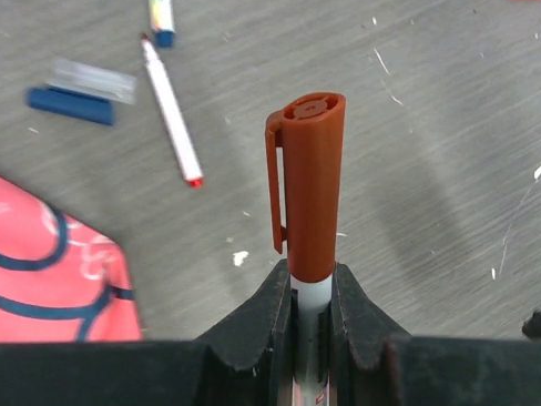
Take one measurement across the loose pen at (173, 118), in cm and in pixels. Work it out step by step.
Actual span ≈ 8.6 cm
Opposite edges: (146, 37), (196, 187)
Span in pixels = sqrt((196 - 146)^2 + (187 - 37)^2) = 158 px
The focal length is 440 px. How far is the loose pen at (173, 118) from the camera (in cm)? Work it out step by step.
Depth = focal length * actual span / span in pixels = 440 * 8.6 / 158 = 23.9 cm
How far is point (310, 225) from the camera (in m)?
0.090
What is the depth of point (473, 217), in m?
0.308
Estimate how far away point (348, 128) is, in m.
0.276
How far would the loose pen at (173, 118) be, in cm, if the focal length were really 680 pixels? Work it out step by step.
Depth = focal length * actual span / span in pixels = 680 * 8.6 / 158 = 37.0 cm
